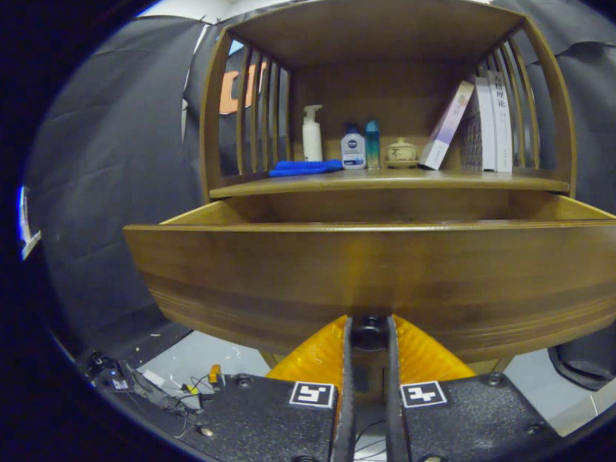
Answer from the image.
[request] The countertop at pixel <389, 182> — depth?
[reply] Measured from the camera, the countertop at pixel <389, 182> is 26.9 centimetres away.
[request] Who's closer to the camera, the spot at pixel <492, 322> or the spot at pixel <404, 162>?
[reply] Looking at the spot at pixel <492, 322> and the spot at pixel <404, 162>, the camera sits closer to the spot at pixel <492, 322>.
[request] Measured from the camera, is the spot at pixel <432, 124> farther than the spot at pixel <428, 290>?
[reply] Yes.
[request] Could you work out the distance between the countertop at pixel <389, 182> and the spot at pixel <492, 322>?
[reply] Between the countertop at pixel <389, 182> and the spot at pixel <492, 322>, the distance is 21.3 centimetres.
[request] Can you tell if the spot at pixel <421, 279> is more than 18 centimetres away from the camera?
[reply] No.
